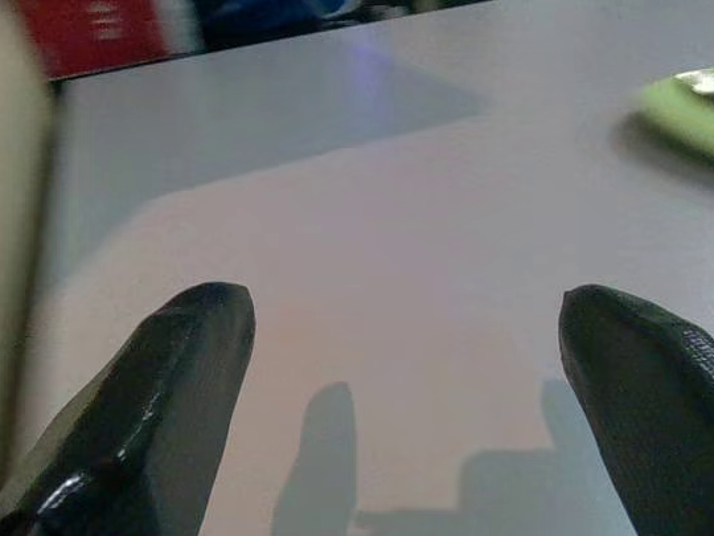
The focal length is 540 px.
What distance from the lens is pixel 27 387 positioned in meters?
0.21

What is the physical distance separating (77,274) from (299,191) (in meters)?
0.13

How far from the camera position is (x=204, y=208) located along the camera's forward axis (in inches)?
12.29

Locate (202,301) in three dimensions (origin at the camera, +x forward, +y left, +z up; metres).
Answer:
(0.087, 0.025, -0.005)

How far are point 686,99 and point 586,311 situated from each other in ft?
0.99

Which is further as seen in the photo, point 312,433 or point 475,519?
point 312,433

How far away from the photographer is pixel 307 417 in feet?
0.57

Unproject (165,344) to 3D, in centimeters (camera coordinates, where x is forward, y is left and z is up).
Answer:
(7.3, 2.6, -1.0)

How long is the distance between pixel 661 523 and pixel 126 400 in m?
0.07

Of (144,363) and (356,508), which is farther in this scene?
(356,508)

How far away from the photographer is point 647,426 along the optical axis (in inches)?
2.94

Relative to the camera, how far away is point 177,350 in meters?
0.07

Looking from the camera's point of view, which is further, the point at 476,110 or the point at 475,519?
the point at 476,110

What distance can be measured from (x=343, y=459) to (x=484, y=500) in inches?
1.65

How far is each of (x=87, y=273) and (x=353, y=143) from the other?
0.609 feet

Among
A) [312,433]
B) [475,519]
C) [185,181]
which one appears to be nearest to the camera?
[475,519]

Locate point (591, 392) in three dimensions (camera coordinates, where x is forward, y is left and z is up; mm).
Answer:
(92, -41, -22)

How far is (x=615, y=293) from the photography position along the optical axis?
92 mm

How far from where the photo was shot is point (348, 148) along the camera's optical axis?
0.36 meters

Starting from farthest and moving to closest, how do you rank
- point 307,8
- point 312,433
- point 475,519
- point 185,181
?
point 307,8
point 185,181
point 312,433
point 475,519

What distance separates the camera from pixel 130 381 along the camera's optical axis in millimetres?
67

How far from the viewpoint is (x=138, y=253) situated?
0.917ft

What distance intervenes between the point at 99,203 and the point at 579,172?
0.935ft
